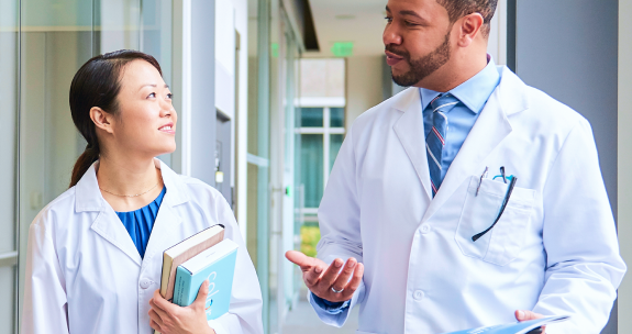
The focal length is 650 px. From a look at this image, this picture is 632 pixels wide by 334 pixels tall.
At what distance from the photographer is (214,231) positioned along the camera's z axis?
5.09 feet

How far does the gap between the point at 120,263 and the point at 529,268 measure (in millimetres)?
962

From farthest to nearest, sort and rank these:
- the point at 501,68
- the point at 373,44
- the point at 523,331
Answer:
the point at 373,44 > the point at 501,68 > the point at 523,331

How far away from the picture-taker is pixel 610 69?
238cm

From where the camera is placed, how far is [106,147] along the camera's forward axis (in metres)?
1.72

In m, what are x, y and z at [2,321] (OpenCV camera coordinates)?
(-0.85, 0.42, 1.73)

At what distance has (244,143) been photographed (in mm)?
5059

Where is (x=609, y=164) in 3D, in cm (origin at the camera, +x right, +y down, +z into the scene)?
(107, -1, 241)

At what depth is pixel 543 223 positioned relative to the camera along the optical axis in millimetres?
1488

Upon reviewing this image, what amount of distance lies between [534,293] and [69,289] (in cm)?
108

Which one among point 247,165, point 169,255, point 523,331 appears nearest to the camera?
point 523,331

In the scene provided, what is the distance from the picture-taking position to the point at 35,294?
1.46 m

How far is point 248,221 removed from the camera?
5413 mm

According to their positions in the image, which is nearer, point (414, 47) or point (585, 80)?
point (414, 47)

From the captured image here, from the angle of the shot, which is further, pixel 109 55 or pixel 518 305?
pixel 109 55

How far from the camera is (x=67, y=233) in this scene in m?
1.55

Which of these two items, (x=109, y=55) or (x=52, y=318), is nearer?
(x=52, y=318)

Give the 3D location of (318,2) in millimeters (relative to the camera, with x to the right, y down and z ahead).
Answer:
(28, -2335, 9329)

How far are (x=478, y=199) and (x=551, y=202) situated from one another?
157 mm

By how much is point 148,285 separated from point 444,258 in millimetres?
709

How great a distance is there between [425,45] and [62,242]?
98 centimetres

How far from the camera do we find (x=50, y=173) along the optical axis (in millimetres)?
1996

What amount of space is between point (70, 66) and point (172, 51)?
115 cm
